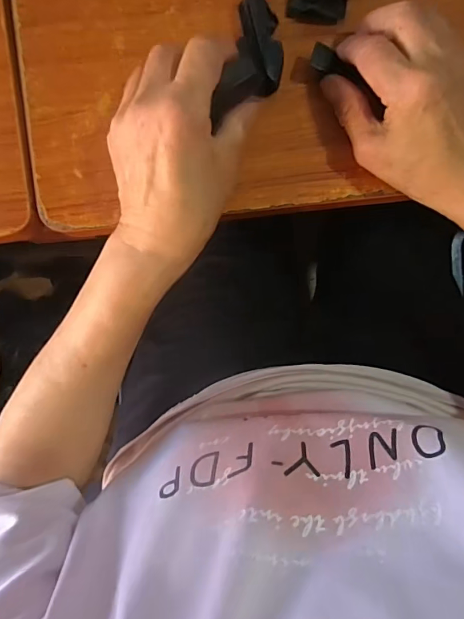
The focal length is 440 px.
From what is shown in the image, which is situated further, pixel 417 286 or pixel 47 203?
pixel 417 286

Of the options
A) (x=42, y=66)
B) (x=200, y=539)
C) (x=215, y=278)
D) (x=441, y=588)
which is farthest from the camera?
(x=215, y=278)

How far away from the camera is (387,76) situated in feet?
0.898

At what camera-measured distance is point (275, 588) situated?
0.649 ft

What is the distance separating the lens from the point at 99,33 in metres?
0.321

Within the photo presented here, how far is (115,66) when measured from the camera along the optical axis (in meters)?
0.321

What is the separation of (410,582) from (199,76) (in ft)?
0.901

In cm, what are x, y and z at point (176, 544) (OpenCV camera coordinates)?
(-2.8, 11.9, 22.9)

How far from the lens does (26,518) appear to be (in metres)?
0.263

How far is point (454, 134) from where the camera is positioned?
0.905 feet

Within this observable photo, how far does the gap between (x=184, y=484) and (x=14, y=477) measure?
11.9 cm

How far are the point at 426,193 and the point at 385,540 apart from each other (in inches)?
8.55

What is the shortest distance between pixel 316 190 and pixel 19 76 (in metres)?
0.233

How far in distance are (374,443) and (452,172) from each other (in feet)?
0.595

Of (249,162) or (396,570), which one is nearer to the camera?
(396,570)

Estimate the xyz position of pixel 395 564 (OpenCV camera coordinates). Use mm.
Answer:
(75, 116, 202)

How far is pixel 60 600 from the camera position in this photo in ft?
0.704

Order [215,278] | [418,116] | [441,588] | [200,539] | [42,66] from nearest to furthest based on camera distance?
1. [441,588]
2. [200,539]
3. [418,116]
4. [42,66]
5. [215,278]

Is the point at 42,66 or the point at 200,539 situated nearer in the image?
the point at 200,539

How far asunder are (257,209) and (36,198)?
161 millimetres

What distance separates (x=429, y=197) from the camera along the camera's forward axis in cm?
30.2

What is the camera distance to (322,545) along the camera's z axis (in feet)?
0.723

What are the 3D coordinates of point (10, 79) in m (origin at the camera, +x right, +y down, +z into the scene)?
(-0.161, -0.168, 0.323)
